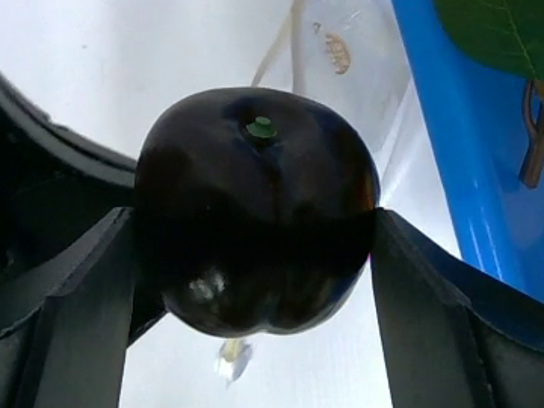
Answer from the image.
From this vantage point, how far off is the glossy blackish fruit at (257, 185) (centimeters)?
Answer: I'd estimate 13 cm.
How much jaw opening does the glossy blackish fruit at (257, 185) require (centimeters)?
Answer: I'd estimate 6 cm.
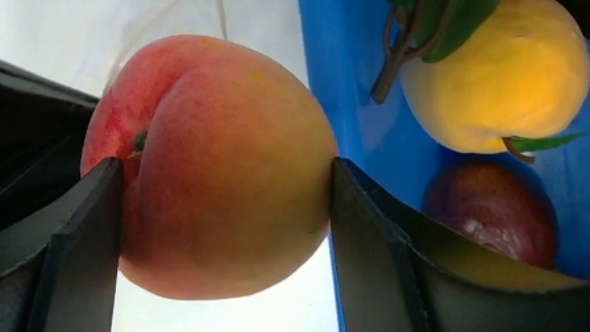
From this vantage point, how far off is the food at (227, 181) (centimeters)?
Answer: I'd estimate 12 cm.
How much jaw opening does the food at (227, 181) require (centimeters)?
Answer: I'd estimate 7 cm.
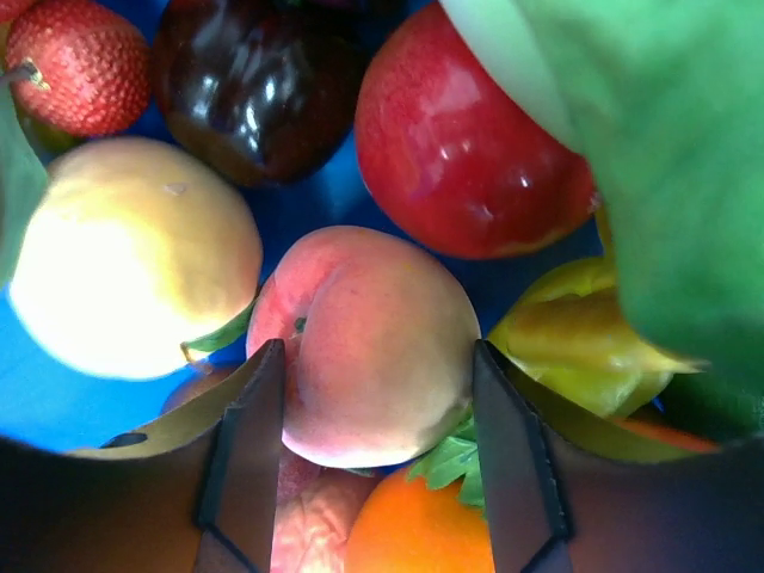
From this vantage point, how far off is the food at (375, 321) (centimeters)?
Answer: I'd estimate 13 cm.
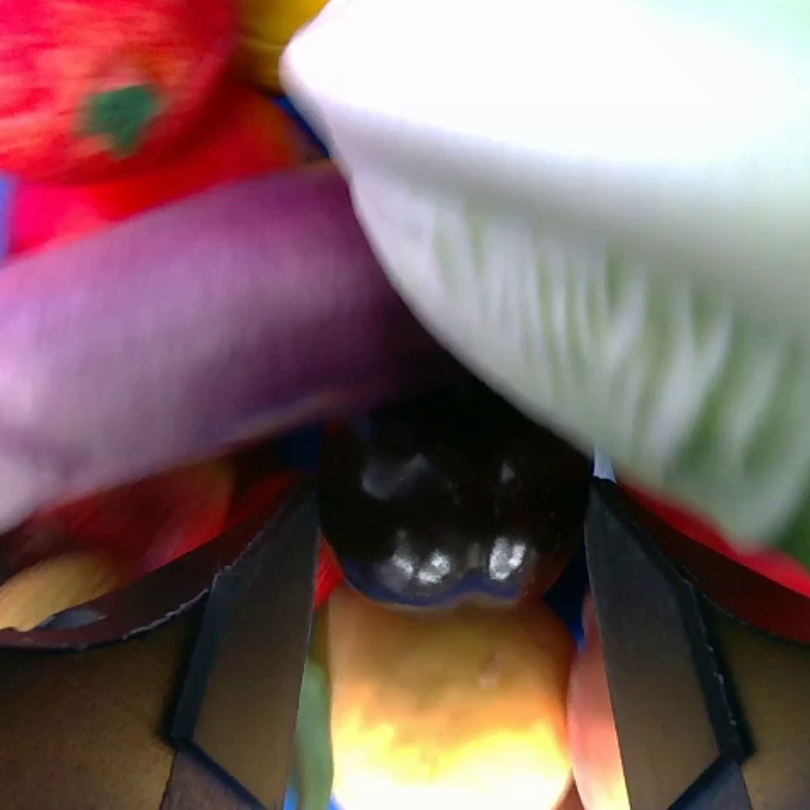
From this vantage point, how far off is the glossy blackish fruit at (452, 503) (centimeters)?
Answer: I'd estimate 13 cm.
